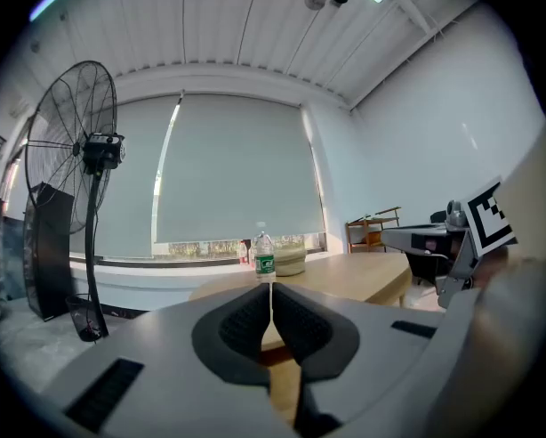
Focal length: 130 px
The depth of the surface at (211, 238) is 119.3 cm.
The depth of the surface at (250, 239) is 131.2 cm.
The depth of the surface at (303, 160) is 170.7 cm.
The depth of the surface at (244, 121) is 152.4 cm.
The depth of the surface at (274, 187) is 149.2 cm.
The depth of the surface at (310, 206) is 161.3 cm.
